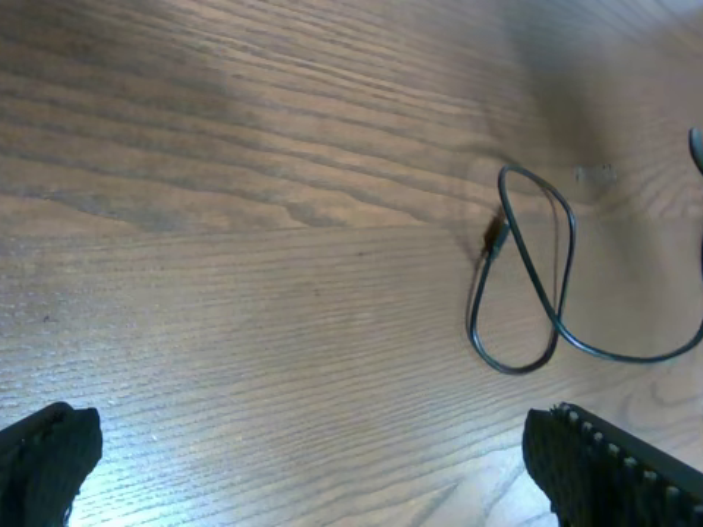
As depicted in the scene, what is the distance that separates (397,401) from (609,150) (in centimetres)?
35.8

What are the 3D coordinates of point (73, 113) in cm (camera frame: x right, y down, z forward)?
(-11.5, -6.2, 18.8)

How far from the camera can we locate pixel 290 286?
0.253m

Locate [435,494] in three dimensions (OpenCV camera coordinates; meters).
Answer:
(0.055, 0.153, 0.320)

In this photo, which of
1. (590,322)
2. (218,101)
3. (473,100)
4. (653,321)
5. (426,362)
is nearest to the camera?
(218,101)

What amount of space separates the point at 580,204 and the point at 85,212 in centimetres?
41.4

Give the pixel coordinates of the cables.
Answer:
(563,278)

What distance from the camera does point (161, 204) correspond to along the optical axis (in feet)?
0.690

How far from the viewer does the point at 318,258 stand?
0.265 m

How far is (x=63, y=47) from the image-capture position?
186 mm

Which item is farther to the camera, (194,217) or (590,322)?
(590,322)

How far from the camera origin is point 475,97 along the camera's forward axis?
357mm

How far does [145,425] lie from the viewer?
0.204m

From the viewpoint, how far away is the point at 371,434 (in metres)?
0.286

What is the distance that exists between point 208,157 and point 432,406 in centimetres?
21.3

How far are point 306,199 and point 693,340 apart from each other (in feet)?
1.934

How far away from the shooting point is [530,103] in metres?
0.403
